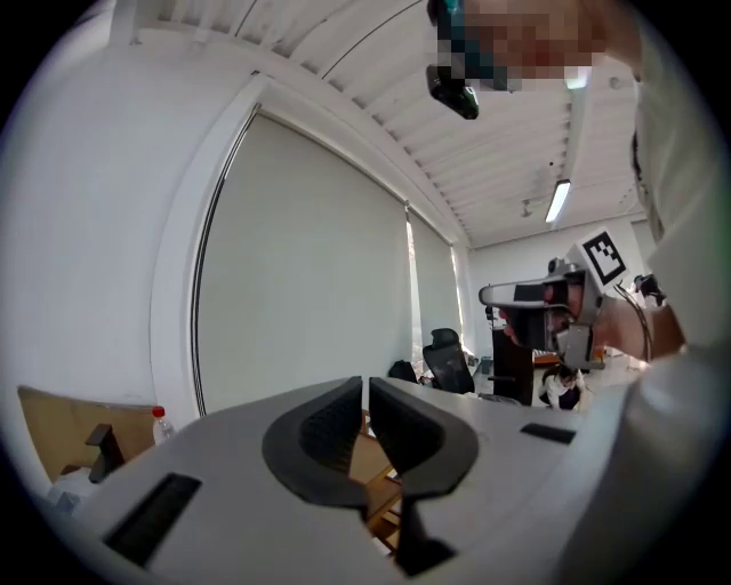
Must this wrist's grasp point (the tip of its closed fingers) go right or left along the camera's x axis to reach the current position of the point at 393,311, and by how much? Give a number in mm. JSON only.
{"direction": "right", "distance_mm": 234}

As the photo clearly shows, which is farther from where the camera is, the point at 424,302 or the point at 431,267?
the point at 431,267

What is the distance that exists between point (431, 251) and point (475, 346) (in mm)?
2368

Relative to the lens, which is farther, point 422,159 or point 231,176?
point 422,159

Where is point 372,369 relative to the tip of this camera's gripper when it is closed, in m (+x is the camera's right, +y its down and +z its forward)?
(0.040, 0.524, 1.120)

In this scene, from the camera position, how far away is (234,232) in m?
0.664

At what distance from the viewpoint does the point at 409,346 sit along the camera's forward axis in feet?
5.411

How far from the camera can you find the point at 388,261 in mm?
1588

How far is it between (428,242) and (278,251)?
7.160 ft

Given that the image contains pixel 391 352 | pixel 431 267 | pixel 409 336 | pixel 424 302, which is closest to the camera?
pixel 391 352

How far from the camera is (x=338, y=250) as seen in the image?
1149 millimetres

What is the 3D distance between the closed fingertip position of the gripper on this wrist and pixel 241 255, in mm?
849

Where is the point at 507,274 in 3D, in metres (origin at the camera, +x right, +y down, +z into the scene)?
(3.235, -0.419, 3.294)

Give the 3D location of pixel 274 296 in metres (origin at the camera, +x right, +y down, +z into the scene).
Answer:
(-0.449, 0.017, 0.784)

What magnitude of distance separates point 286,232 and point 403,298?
1209 millimetres

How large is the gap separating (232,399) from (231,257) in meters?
0.611

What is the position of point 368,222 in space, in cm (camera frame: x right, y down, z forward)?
(1.6, -62.0, 144.1)

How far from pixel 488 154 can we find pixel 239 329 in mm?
2889

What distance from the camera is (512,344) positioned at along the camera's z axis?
50.26 inches

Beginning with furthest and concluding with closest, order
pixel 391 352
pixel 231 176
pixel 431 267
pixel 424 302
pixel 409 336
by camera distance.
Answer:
pixel 431 267, pixel 424 302, pixel 409 336, pixel 391 352, pixel 231 176

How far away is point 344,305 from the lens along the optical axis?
3.672ft

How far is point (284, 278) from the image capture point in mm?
842

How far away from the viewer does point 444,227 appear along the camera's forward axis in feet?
8.988

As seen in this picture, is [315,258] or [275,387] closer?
[275,387]

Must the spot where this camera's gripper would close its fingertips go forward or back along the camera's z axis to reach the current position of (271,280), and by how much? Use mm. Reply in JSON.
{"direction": "forward", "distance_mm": 673}

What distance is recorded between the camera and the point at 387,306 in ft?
4.826

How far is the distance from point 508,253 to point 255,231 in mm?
4701
